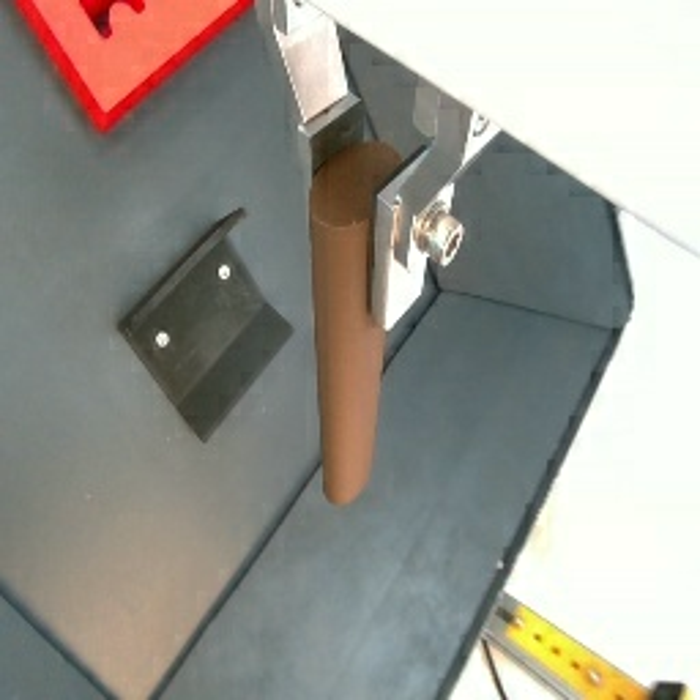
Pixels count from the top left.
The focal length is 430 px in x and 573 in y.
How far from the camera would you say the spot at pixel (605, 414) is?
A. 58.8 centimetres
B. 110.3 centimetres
A
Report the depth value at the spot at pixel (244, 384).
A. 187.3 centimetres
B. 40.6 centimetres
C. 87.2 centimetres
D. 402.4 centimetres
B
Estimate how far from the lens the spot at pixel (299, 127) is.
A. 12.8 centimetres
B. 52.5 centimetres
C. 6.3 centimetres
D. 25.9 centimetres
A
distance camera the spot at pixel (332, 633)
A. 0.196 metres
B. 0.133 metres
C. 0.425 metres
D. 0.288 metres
C
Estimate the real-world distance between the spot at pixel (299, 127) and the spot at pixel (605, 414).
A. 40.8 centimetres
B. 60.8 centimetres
B
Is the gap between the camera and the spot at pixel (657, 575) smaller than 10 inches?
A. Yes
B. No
B
